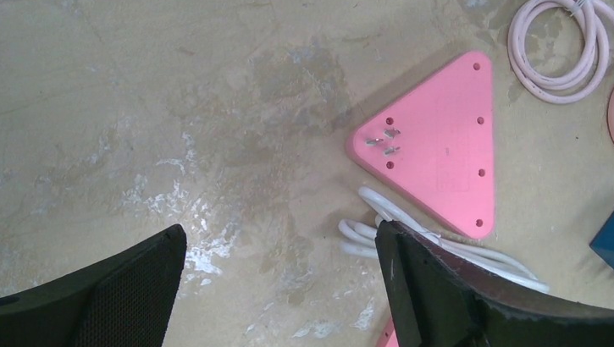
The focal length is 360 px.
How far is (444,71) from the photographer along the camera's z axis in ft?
0.94

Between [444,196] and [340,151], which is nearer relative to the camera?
[444,196]

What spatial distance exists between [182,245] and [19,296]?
0.06 meters

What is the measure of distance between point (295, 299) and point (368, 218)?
0.09 m

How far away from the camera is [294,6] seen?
299 mm

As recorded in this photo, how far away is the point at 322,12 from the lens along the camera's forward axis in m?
0.30

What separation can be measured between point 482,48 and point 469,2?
4.3 cm

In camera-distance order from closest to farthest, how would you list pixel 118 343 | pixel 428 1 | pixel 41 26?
pixel 118 343, pixel 41 26, pixel 428 1

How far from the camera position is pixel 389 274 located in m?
0.14

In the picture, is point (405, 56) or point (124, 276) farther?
point (405, 56)

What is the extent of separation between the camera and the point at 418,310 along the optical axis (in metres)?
0.11

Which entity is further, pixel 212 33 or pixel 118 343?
pixel 212 33

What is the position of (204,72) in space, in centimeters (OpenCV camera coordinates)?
(-8.2, -8.1, 29.1)

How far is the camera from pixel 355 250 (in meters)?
0.31

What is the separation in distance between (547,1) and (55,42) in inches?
16.64

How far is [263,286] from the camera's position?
30.1 cm

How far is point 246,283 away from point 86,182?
0.15 meters

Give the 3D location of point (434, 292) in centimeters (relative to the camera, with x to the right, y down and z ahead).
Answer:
(3.5, 3.3, 10.0)

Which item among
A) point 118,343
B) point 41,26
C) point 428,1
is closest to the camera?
point 118,343

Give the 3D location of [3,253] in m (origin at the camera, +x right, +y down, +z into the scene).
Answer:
(-0.230, 0.061, 0.273)

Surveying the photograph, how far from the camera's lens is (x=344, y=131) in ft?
1.01

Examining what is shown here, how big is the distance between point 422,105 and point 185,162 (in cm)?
19.2

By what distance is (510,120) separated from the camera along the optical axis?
0.33 metres
